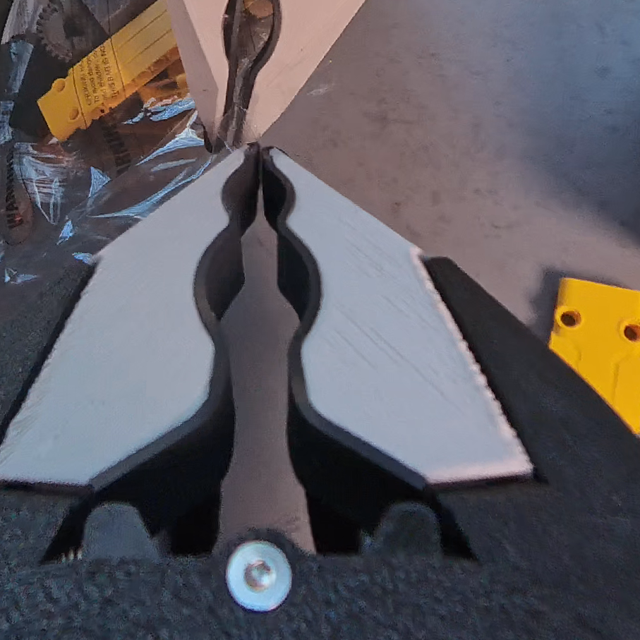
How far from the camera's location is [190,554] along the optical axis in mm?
198

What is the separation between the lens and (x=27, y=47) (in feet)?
0.751

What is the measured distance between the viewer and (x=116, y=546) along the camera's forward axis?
61mm

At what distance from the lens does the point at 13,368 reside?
0.075 m

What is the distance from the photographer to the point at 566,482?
0.072 metres
